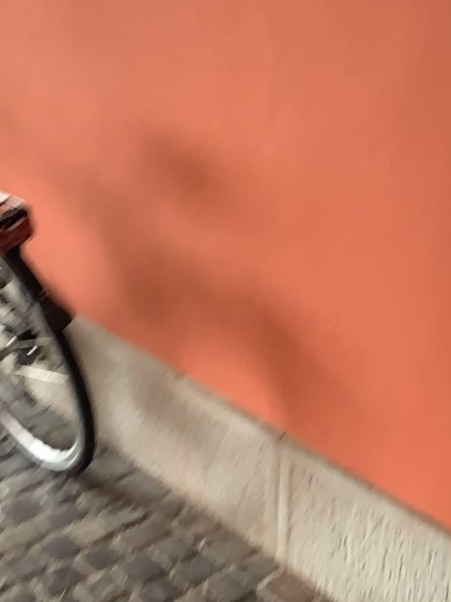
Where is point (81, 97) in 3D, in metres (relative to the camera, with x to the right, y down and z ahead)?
(-0.33, -0.46, 2.28)

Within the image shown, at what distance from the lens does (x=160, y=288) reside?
2262 millimetres

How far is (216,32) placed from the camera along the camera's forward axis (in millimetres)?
1892

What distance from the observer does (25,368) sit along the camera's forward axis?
2343 mm

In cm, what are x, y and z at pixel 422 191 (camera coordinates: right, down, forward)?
(32, -18, 163)

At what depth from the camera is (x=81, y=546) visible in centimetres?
229

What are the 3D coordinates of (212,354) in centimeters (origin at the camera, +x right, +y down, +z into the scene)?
(-3, 12, 218)

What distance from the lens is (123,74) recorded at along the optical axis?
214 cm

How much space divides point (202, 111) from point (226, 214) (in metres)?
0.21

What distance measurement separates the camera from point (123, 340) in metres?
2.43

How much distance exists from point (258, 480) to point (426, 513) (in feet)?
1.47

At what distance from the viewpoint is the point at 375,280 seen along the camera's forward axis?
5.78 ft

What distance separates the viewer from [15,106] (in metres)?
2.50

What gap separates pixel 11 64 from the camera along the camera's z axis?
2459mm
